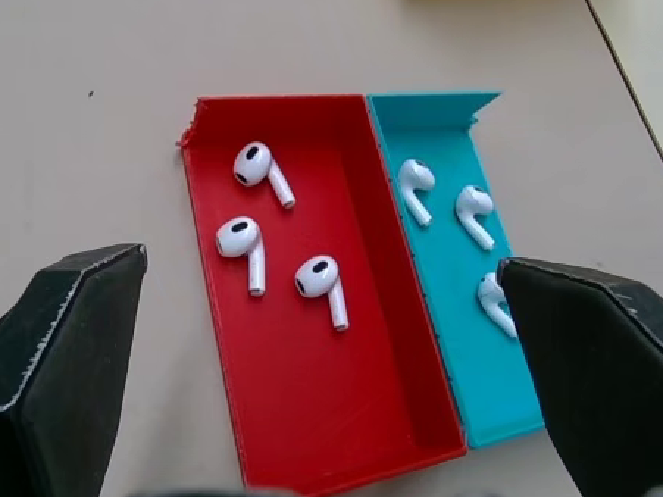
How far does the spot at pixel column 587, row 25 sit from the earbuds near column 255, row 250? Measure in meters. A string stretched from the earbuds near column 255, row 250 to the spot at pixel column 587, row 25 would measure 0.274 metres.
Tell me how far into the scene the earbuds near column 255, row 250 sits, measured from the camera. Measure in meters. The earbuds near column 255, row 250 sit 0.228 metres from the camera.
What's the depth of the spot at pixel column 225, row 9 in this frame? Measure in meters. The distance between the lens and the spot at pixel column 225, row 9 is 0.275 metres.
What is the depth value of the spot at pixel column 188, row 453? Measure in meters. Seen from the camera, the spot at pixel column 188, row 453 lies at a depth of 0.201 metres.
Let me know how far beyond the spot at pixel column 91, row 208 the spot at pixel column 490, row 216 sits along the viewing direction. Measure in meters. With the spot at pixel column 91, row 208 set to zero depth, the spot at pixel column 490, row 216 sits at 0.064 metres.
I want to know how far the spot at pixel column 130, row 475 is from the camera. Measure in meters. The spot at pixel column 130, row 475 has a depth from the camera of 0.192 metres.
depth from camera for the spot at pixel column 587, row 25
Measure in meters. Judging by eye, the spot at pixel column 587, row 25 is 0.369 metres from the camera.
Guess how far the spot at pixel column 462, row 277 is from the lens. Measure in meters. The distance from the camera to the spot at pixel column 462, row 277 is 0.266 metres.
